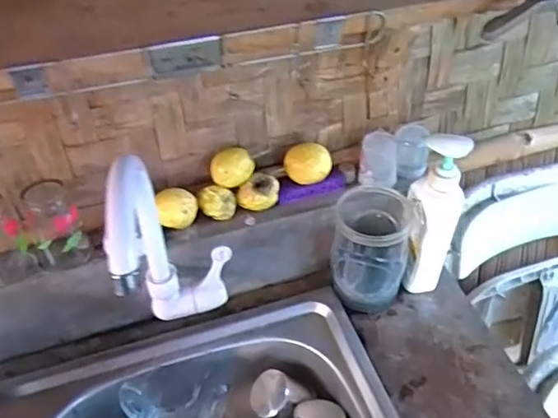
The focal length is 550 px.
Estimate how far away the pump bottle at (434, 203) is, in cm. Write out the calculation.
Endpoints: (447, 134), (418, 293)
Actual span ≈ 20.8 cm
Apparent span = √((447 − 418)² + (293 − 134)²) = 162 px
Distance from the camera = focal length × actual span / apparent span = 550 × 20.8 / 162 = 70.6 cm
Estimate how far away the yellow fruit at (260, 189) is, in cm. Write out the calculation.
Endpoints: (236, 191), (279, 191)
Actual span ≈ 5.7 cm
Apparent span = 279 − 236 = 43 px
Distance from the camera = focal length × actual span / apparent span = 550 × 5.7 / 43 = 72.9 cm
